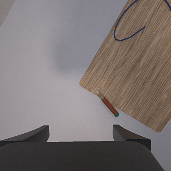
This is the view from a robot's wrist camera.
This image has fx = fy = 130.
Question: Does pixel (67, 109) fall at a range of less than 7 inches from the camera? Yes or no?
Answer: No

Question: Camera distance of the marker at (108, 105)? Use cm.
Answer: 34.0 centimetres

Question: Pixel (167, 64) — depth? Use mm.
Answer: 327 millimetres

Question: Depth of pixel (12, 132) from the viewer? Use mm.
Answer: 389 millimetres

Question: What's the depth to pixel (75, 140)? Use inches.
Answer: 14.7 inches

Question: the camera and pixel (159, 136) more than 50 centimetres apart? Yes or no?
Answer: No

